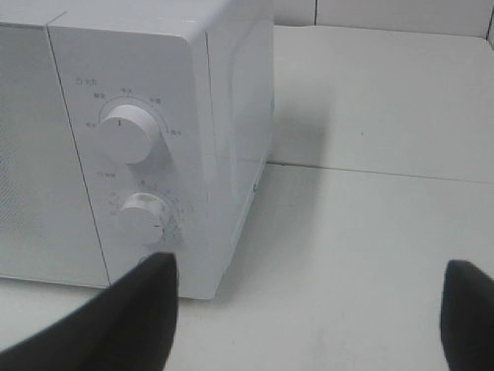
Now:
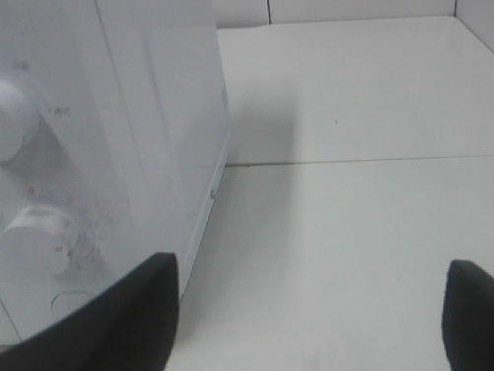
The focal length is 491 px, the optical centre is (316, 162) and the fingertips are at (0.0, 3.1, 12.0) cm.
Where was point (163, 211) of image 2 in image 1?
[223, 203]
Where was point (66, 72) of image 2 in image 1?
[184, 108]
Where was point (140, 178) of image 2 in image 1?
[214, 179]
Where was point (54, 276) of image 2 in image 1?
[144, 244]
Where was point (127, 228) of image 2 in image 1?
[202, 216]
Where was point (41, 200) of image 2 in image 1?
[148, 189]
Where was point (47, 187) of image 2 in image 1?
[154, 182]
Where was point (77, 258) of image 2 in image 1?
[165, 233]
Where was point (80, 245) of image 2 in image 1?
[169, 224]
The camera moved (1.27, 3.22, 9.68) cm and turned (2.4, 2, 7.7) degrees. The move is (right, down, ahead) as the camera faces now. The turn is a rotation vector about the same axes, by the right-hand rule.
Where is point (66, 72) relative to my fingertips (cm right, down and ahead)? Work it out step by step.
Match in image 1: (184, 108)
Lens distortion: small
With the camera's turn undone = (184, 108) rotated by (-2.4, -2, -7.7) degrees = (161, 148)
Parallax in x = 161 - 66 = 95 px
Pixels from centre = 161 - 316 = -155 px
Depth = (focal length * move right - pixels from centre * move ahead) / parallax = (491 * 1.27 - (-155) * 9.68) / 95 = (623.57 - (-1500.4)) / 95 = 2123.97 / 95 = 22.4 cm
Right of the camera: about -11.3 cm
Down from the camera: about -4.1 cm
Offset = (right, down, depth) - fingertips = (-11.3, -4.1, 22.4) - (0.0, 3.1, 12.0) = (-11.3, -7.2, 10.4) cm
Between the fingers? no
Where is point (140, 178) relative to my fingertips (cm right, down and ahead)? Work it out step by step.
Match in image 1: (214, 179)
Lens distortion: small
With the camera's turn undone = (214, 179) rotated by (-2.4, -2, -7.7) degrees = (200, 215)
Parallax in x = 200 - 140 = 60 px
Pixels from centre = 200 - 316 = -116 px
Depth = (focal length * move right - pixels from centre * move ahead) / parallax = (491 * 1.27 - (-116) * 9.68) / 60 = (623.57 - (-1122.88)) / 60 = 1746.45 / 60 = 29.1 cm
Right of the camera = (x - centre x) * depth / focal length = (140 - 316) * 29.1 / 491 = -10.4 cm
Down from the camera = (y - centre y) * depth / focal length = (178 - 162) * 29.1 / 491 = 0.9 cm
Offset = (right, down, depth) - fingertips = (-10.4, 0.9, 29.1) - (0.0, 3.1, 12.0) = (-10.4, -2.2, 17.1) cm
Between the fingers? no
